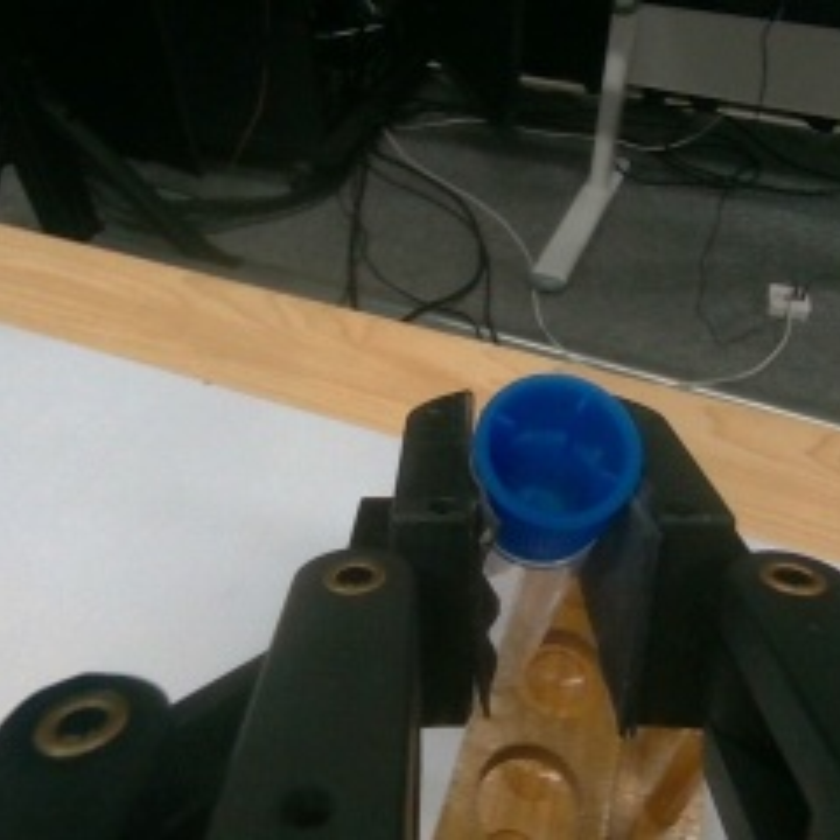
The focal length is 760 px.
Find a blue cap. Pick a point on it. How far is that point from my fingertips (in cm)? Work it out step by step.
Where the fingertips would meet: at (513, 463), depth ≈ 11.2 cm
Blue cap: at (554, 456), depth ≈ 9.7 cm
Forward = object depth - fingertip depth = 9.7 - 11.2 = -1.5 cm
Right of the fingertips ≈ 0.4 cm
Down from the fingertips ≈ -0.2 cm
Straight-line distance = sqrt(forward^2 + right^2 + down^2) = sqrt((-1.5)^2 + 0.4^2 + (-0.2)^2) = 1.6 cm
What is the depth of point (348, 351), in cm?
42.0
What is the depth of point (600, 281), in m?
1.46
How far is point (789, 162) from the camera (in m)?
1.76
